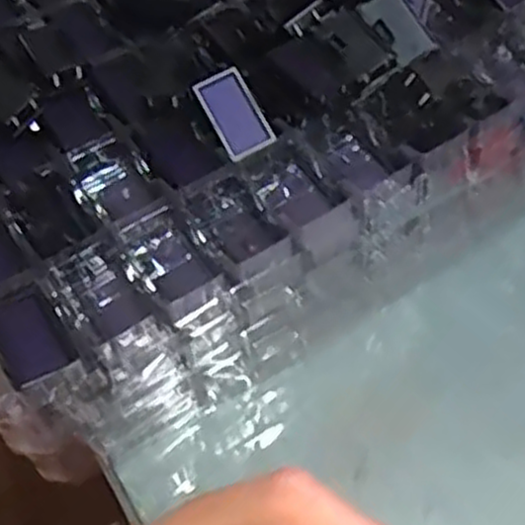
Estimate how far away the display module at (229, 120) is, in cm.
38.1
